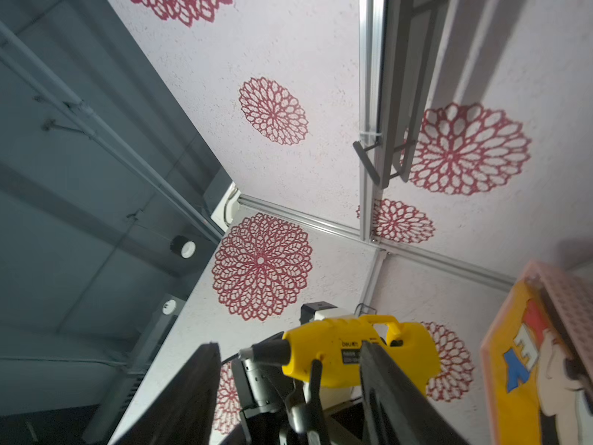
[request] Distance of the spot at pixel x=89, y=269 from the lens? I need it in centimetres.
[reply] Depth: 244.2 centimetres.
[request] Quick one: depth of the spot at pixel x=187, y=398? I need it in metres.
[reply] Estimated at 0.073 metres.
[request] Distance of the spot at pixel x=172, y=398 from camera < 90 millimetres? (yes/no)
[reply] yes
